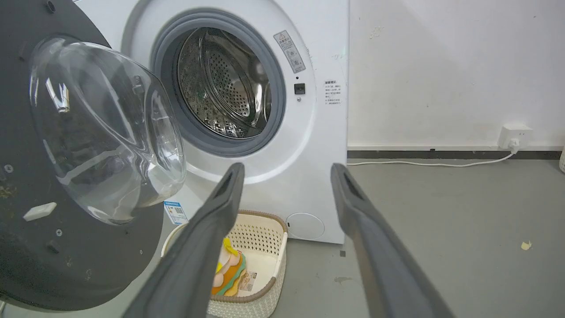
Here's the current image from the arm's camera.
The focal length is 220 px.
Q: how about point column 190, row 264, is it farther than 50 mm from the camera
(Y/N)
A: Y.
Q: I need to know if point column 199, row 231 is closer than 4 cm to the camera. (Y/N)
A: N.
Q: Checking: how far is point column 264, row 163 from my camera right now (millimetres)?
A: 569 mm.
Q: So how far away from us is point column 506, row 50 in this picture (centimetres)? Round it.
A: 72 cm.
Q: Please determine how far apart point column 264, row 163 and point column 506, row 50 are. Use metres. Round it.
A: 0.94 m.
